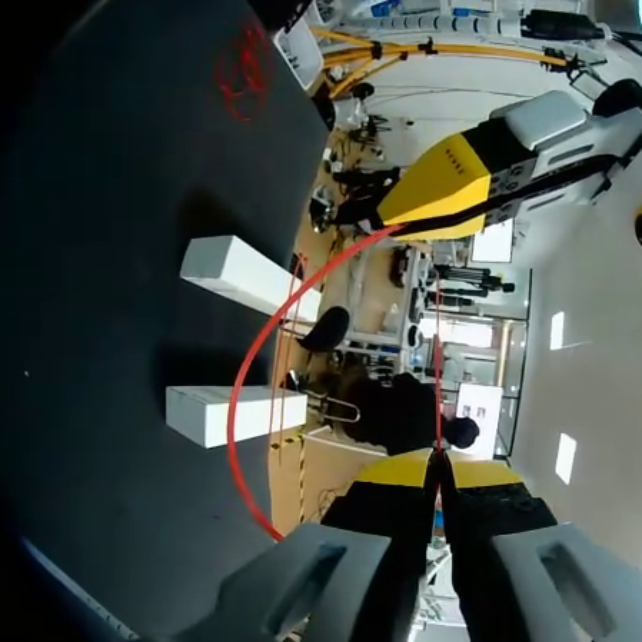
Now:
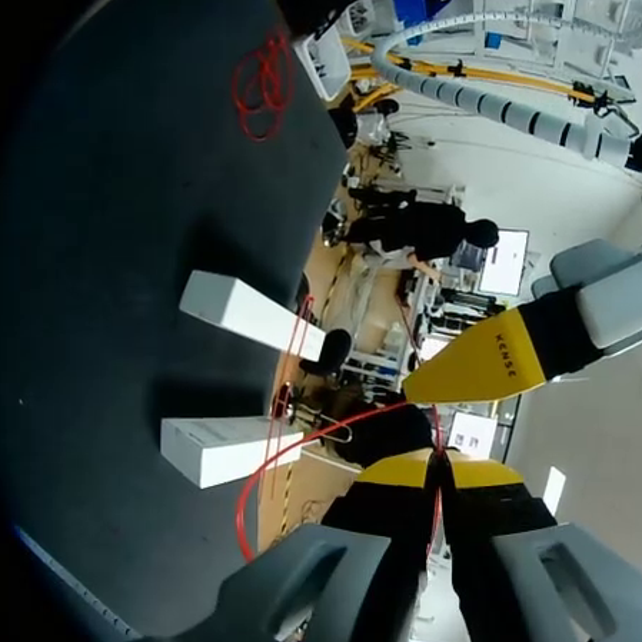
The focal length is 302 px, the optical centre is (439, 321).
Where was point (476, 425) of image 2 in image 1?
[483, 395]
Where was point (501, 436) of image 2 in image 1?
[508, 408]
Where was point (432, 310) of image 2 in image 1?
[427, 284]
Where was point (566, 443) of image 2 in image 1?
[574, 410]
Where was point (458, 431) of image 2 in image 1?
[464, 402]
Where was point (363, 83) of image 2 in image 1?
[337, 70]
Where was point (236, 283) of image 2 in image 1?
[233, 240]
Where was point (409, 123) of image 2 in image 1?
[386, 105]
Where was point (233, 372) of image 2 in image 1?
[234, 340]
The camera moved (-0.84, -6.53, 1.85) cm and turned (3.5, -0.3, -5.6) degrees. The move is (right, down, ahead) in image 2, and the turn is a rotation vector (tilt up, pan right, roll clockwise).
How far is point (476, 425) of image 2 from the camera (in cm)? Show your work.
Match in image 1: (483, 395)
Lens distortion: small
Corrected for the turn = (483, 395) rotated by (-3.5, 0.3, 5.6) degrees = (477, 419)
Parallax in y = 419 − 425 = -6 px, too small to triangulate
Depth by eye ≈ 224.5 cm
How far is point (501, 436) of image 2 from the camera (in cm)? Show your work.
Match in image 1: (508, 408)
Lens distortion: too large to triangulate
Depth by eye ≈ 581.4 cm
